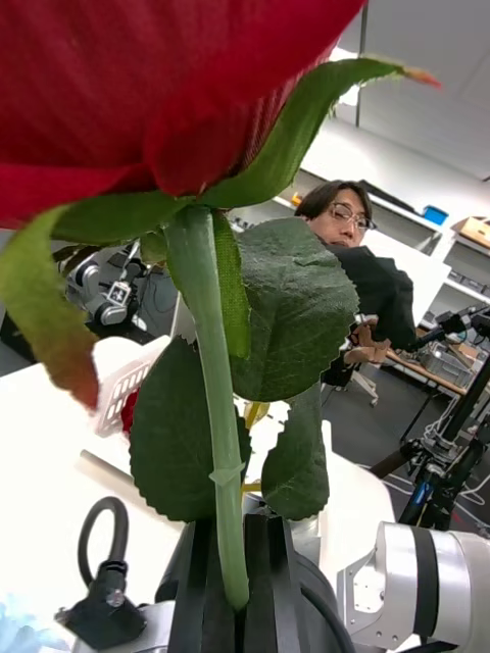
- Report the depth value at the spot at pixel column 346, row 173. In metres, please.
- Estimated at 4.798 metres.
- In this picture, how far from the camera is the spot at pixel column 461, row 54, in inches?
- The depth is 122.4 inches.
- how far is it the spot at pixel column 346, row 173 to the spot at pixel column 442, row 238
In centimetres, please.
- Around 134.7 centimetres, point to point.
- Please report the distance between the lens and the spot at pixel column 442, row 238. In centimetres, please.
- About 451.8 centimetres from the camera.
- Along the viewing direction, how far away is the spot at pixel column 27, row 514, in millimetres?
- It's about 450 millimetres away.
